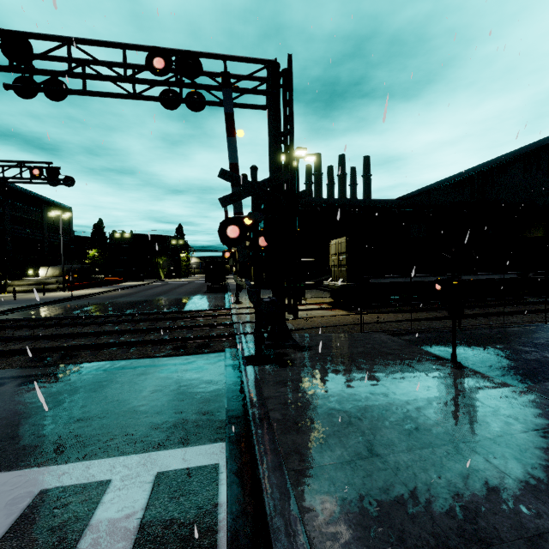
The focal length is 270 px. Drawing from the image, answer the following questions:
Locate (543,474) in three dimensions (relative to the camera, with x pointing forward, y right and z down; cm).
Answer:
(322, 315, 235)

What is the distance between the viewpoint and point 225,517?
10.0 feet

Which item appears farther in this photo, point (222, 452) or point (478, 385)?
point (478, 385)

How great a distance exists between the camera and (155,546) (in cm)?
275

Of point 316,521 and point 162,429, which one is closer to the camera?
point 316,521

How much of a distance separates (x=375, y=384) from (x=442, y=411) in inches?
51.8

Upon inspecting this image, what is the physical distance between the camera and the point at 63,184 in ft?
53.6

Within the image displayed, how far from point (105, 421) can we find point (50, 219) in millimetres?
55651

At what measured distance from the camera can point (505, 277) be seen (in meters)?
17.2

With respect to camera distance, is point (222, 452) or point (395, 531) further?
point (222, 452)

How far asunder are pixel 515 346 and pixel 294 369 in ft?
24.8

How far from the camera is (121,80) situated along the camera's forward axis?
7.59m

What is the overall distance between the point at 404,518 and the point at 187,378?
18.1 feet

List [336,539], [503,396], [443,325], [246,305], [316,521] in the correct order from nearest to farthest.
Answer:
[336,539], [316,521], [503,396], [443,325], [246,305]

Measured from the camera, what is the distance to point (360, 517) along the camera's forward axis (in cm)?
273

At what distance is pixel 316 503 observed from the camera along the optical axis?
2906 mm

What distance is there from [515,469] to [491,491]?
61cm

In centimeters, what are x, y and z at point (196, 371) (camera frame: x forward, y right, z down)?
(748, -214, 263)

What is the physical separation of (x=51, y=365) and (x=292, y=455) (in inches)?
325

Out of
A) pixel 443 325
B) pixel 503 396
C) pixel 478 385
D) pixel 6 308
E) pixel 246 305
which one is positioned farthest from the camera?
pixel 6 308

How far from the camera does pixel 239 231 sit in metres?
6.93

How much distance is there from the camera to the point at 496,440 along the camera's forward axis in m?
3.86

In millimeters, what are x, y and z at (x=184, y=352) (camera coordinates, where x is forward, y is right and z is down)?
(8977, -2959, 2567)
